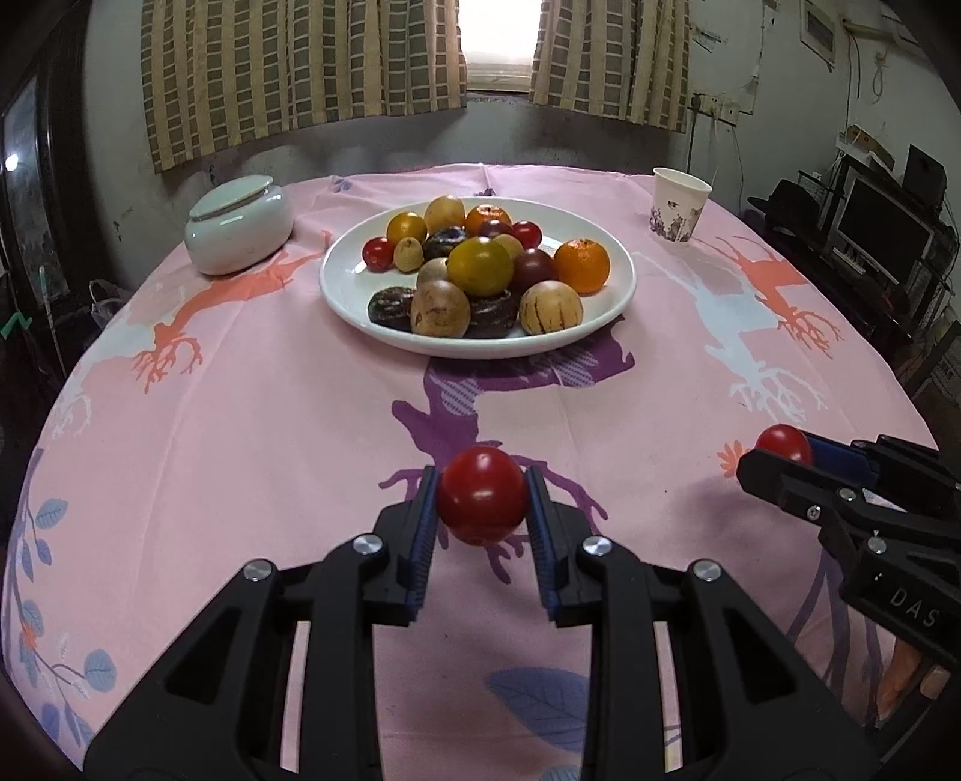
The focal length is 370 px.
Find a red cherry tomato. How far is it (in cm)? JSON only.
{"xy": [482, 492], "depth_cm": 10.3}
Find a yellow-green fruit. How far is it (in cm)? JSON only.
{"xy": [478, 264], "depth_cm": 21.9}
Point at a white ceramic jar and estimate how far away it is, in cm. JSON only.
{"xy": [241, 220], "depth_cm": 29.9}
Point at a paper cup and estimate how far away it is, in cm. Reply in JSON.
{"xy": [682, 193], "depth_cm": 31.7}
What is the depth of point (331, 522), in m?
0.160
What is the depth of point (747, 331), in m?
0.265
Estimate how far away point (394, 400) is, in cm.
21.1
